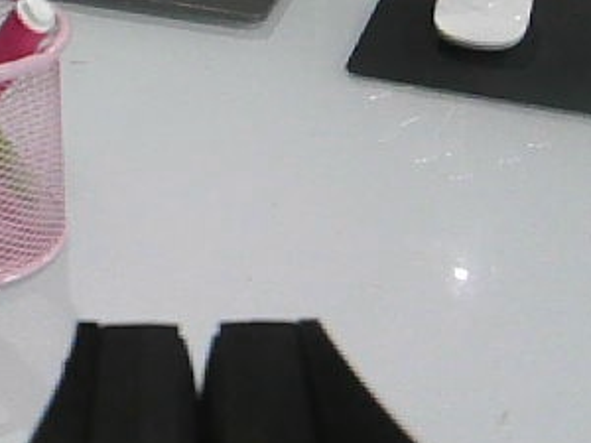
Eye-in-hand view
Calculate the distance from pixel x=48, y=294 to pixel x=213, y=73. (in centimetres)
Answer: Just about 22.0cm.
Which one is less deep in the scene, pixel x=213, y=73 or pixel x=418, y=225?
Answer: Pixel x=418, y=225 is nearer the lens.
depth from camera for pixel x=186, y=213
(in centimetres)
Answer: It's about 44.4cm away.
